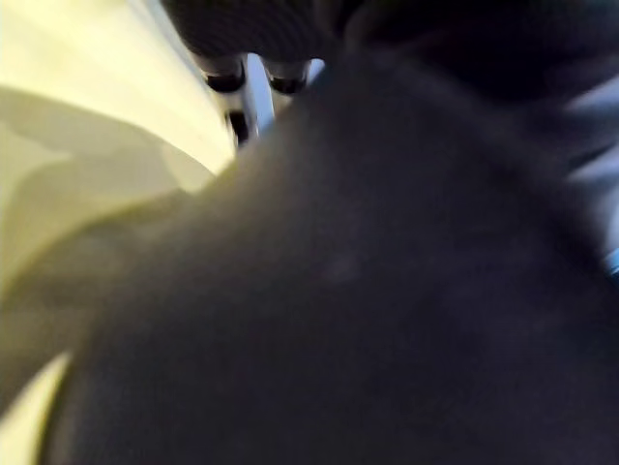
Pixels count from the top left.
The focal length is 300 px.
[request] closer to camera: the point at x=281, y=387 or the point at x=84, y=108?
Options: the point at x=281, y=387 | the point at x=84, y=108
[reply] the point at x=281, y=387
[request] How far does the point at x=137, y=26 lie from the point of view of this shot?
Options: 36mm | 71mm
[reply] 71mm
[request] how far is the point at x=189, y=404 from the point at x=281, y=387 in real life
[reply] 15mm
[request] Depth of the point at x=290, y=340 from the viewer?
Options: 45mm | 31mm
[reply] 45mm
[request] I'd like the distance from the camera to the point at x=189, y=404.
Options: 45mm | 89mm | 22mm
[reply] 45mm
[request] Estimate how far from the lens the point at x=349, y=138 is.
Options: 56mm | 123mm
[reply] 56mm
